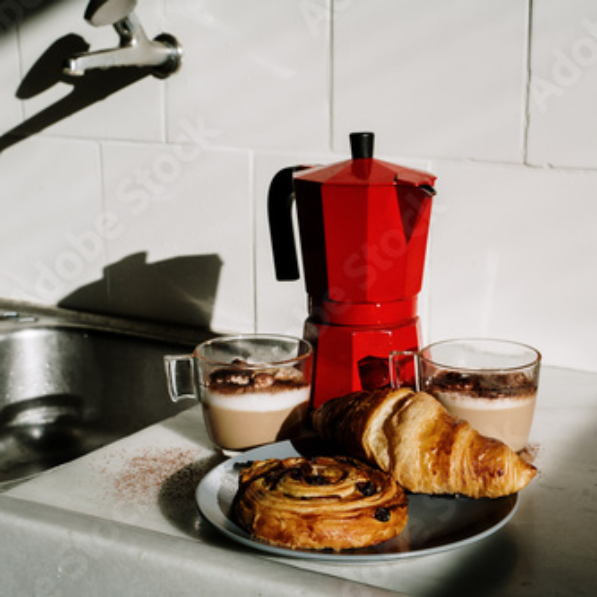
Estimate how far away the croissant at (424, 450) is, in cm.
69.7
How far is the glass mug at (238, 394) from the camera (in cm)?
81.7
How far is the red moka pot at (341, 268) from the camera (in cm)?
87.9
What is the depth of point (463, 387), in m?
0.792
